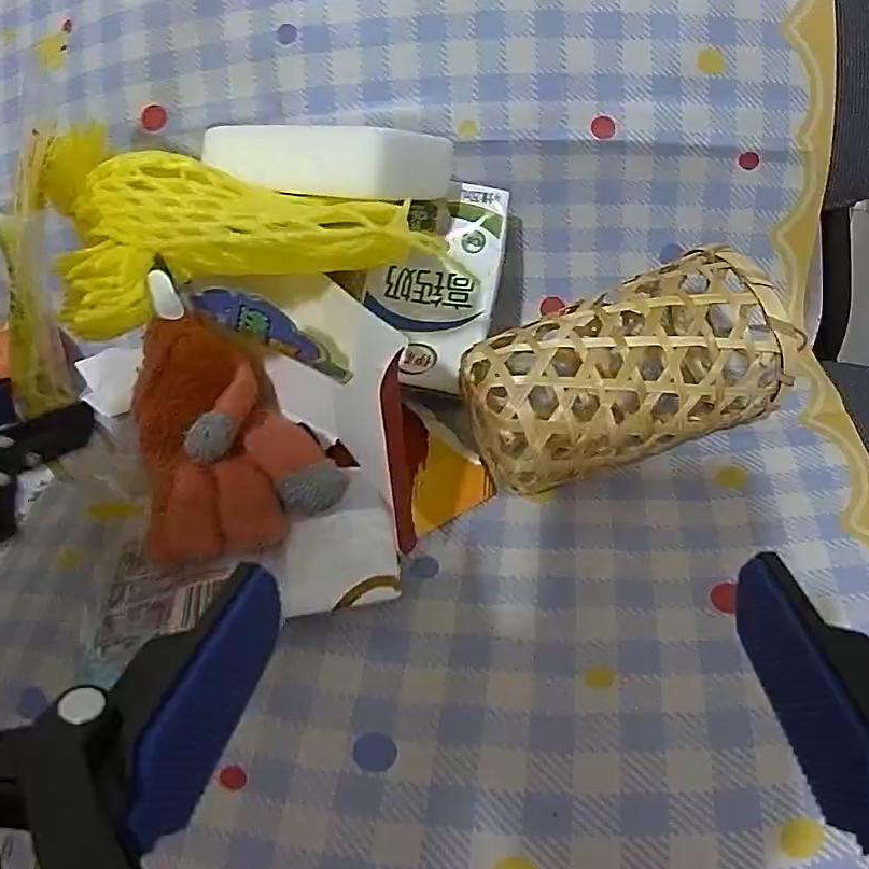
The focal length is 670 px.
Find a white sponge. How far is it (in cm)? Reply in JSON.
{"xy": [321, 156], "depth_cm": 23.9}
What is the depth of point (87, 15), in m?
0.278
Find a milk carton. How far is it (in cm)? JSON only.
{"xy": [440, 296], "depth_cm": 31.9}
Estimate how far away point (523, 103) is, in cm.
31.9
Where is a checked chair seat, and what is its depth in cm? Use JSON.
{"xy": [560, 748], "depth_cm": 19.5}
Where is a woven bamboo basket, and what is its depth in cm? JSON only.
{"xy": [624, 373], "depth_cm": 26.1}
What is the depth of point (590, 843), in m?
0.168
